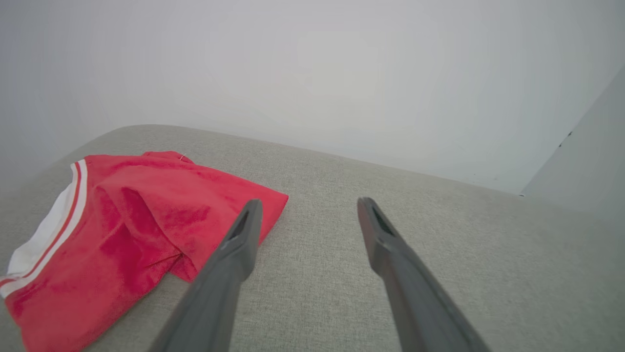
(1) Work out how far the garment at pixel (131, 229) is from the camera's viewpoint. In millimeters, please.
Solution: 183 mm
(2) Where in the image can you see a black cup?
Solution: no black cup in this image
